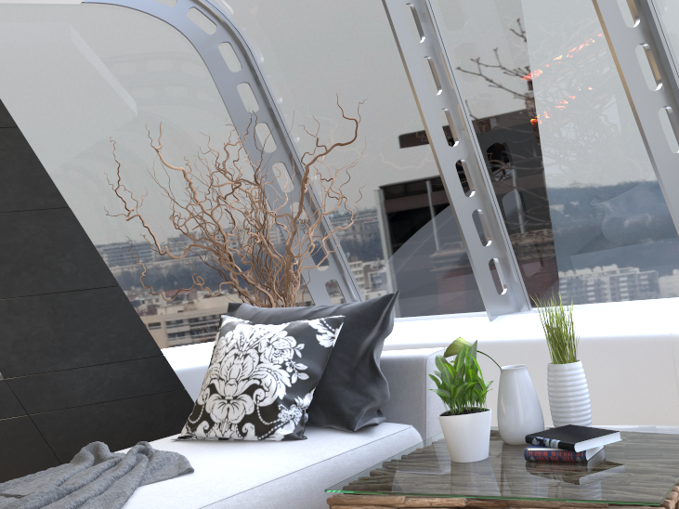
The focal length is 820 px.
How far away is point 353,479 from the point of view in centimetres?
252

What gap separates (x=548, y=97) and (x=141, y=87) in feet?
8.82

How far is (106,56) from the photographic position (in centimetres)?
536

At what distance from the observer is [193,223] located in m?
5.48

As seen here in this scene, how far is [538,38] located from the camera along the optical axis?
4.11 meters

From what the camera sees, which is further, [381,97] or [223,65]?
[223,65]

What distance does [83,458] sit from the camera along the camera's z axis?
9.79ft

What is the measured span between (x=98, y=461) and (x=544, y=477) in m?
1.61

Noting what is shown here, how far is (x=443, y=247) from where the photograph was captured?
5068 mm

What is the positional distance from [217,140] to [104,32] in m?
1.00

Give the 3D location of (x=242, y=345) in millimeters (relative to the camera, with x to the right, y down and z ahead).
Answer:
(-398, 377, 3403)

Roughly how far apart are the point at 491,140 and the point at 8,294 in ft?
8.75

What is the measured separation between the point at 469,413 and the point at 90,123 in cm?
363

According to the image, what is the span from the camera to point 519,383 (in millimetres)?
2715

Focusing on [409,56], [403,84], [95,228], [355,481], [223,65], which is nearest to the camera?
[355,481]

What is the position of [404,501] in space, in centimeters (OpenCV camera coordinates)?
(18, 68, 229)

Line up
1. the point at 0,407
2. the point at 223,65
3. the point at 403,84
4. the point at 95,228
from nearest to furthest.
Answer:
the point at 0,407, the point at 403,84, the point at 95,228, the point at 223,65

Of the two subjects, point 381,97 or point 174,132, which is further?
point 174,132

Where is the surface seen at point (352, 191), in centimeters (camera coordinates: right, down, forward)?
(9, -42, 545)

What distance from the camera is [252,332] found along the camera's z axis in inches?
136

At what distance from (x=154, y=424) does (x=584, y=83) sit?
9.23ft

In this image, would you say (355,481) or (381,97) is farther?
(381,97)

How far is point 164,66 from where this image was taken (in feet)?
18.0
